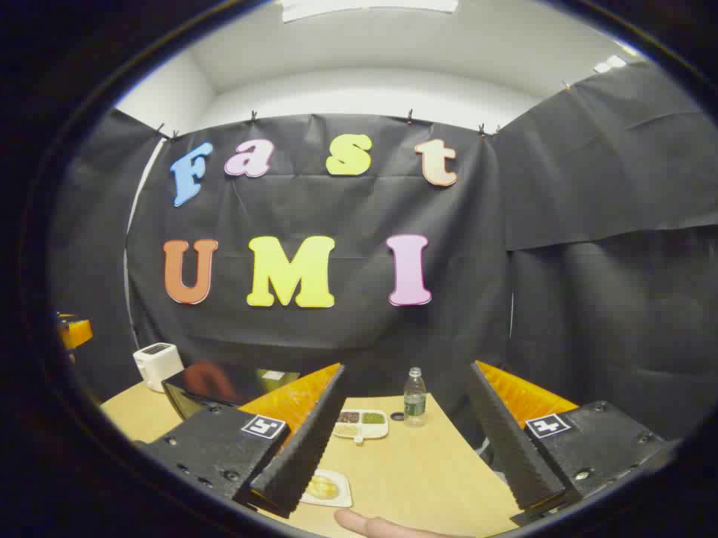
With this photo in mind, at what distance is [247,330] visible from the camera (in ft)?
2.819

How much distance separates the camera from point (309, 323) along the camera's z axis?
2.938 ft

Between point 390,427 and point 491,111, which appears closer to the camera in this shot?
point 390,427

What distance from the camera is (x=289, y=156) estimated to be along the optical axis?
36.84 inches

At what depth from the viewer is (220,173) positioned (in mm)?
885

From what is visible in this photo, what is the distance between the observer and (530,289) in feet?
2.470

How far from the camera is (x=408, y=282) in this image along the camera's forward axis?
92.5 cm

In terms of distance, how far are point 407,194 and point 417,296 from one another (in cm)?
47.9

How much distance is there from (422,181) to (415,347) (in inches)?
31.64

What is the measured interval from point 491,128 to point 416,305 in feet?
4.306

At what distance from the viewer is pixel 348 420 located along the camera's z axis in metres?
0.596

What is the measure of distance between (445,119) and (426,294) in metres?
1.115

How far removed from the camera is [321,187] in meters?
0.940

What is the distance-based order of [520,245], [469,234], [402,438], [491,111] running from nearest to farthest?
[402,438] < [520,245] < [469,234] < [491,111]

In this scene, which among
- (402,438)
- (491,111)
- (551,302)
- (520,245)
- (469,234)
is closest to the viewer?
(402,438)

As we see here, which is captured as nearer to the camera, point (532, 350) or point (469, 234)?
point (532, 350)

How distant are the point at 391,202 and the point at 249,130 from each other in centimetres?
85.2

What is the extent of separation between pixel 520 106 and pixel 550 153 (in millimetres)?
1320

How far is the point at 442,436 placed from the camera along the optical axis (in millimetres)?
480

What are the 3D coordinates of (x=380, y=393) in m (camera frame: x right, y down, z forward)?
(0.066, 0.594, 0.892)

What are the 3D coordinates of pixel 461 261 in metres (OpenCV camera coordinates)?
(0.428, -0.035, 0.946)

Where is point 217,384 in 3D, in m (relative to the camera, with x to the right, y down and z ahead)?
(-0.665, 0.556, 0.810)

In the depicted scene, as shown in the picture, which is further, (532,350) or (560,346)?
(532,350)
